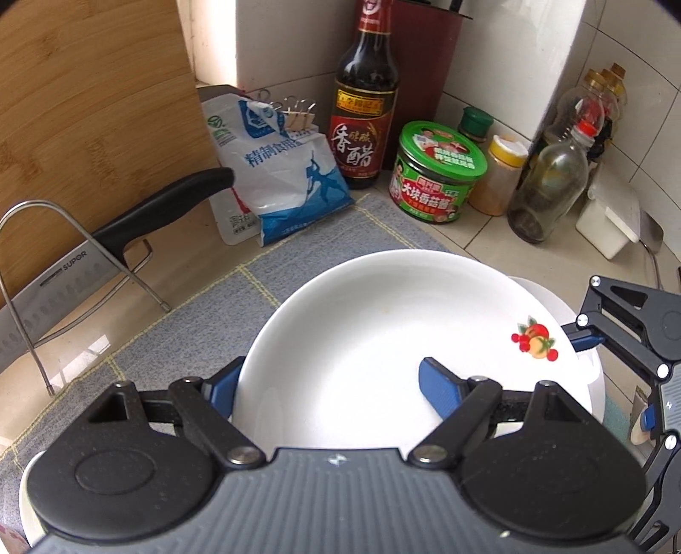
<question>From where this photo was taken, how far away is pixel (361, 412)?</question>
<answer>143 millimeters</answer>
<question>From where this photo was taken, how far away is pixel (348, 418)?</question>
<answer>141 millimeters</answer>
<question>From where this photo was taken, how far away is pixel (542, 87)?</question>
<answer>266 millimeters</answer>
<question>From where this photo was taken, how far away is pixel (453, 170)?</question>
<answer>290 millimeters</answer>
